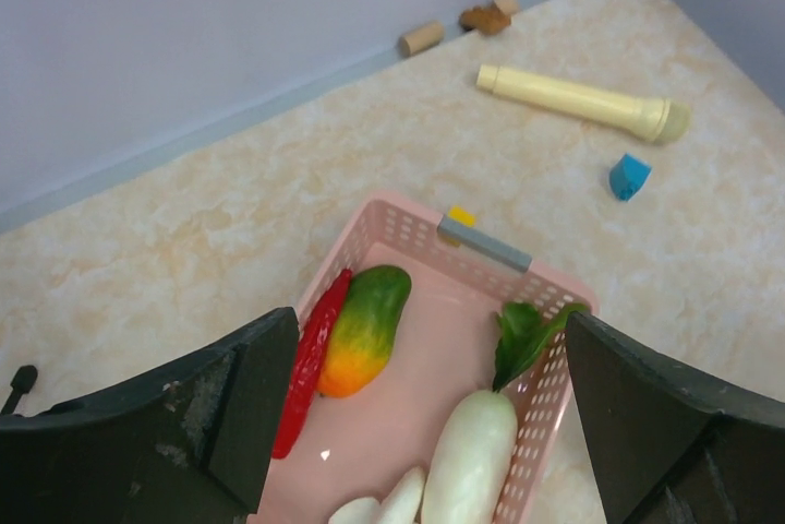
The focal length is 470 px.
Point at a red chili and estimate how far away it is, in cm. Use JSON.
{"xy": [309, 360], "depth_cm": 35.8}
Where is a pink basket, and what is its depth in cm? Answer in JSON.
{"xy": [391, 224], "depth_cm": 41.0}
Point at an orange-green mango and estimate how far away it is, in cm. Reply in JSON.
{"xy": [366, 328], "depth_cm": 37.8}
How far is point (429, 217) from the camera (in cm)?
38.2
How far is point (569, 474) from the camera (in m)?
0.405
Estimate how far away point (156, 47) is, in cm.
39.6
